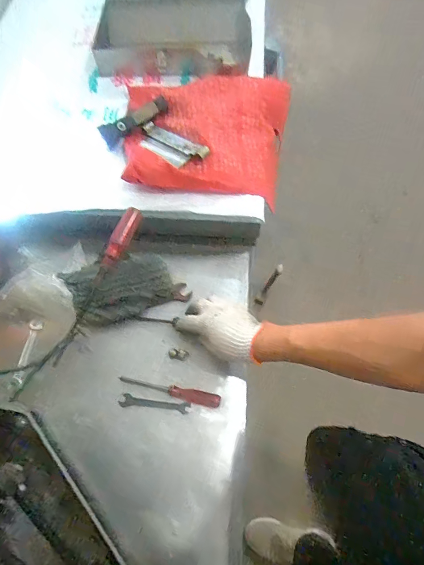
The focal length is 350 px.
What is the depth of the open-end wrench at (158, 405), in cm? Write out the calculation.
Edge pixels: (119, 400), (188, 408)
Physical size parallel to the image plane: about 11.4 cm
Apparent size = sqrt((188 - 119)^2 + (408 - 400)^2) = 69 px
Distance = focal length * physical size / apparent size = 350 * 11.4 / 69 = 57.8 cm
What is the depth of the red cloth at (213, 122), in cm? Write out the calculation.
Edge pixels: (123, 142), (281, 142)
Physical size parallel to the image plane: about 32.4 cm
Apparent size = 281 - 123 = 158 px
Distance = focal length * physical size / apparent size = 350 * 32.4 / 158 = 71.8 cm
